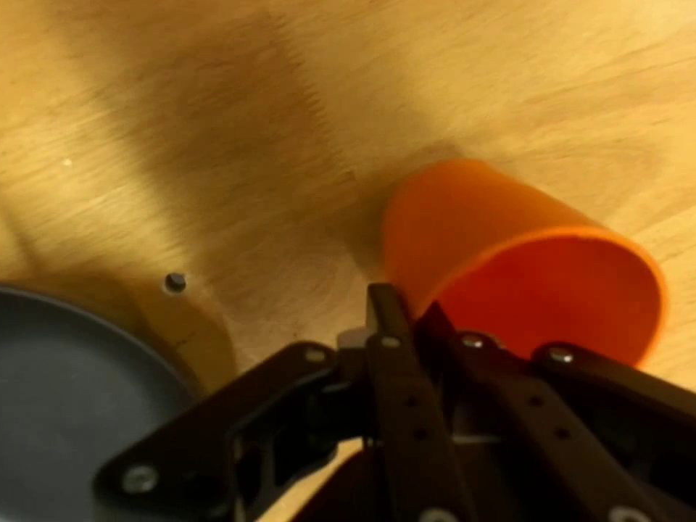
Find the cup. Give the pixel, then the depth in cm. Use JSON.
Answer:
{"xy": [485, 206], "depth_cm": 17.0}

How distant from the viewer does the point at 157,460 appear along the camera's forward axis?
0.085 meters

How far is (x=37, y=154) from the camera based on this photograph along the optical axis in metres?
0.203

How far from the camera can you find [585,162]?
0.242 m

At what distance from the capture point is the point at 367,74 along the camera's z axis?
219mm

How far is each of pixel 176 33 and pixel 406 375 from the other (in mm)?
167

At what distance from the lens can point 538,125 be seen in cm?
23.6

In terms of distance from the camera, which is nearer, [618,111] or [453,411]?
[453,411]

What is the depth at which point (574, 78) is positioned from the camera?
0.768ft

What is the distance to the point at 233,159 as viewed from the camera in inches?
8.53

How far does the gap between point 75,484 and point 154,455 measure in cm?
18.1

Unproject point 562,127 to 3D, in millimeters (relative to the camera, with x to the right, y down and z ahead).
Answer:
(92, -58, 237)

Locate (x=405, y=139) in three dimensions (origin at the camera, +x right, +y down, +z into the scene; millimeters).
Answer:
(24, -51, 227)

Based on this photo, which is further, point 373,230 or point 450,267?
point 373,230

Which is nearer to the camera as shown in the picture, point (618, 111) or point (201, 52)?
point (201, 52)

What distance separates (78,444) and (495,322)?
0.609 ft

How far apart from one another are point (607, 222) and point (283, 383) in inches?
7.72

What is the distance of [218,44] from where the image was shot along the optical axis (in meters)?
0.207
